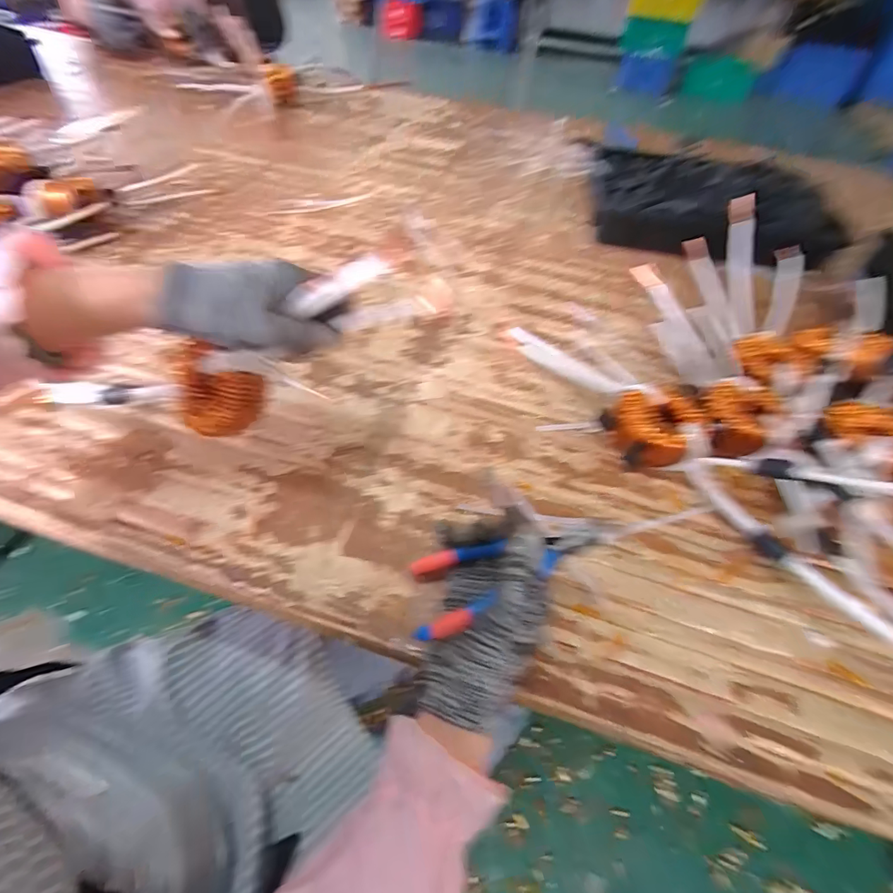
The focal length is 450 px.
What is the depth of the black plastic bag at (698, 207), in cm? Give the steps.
Opposite edges: (591, 196), (846, 228)
True size ≈ 39.2 cm
Size in the image = √((846 - 591)² + (228 - 196)²) = 257 px
Distance = focal length · true size / size in the image = 450 · 39.2 / 257 = 68.6 cm
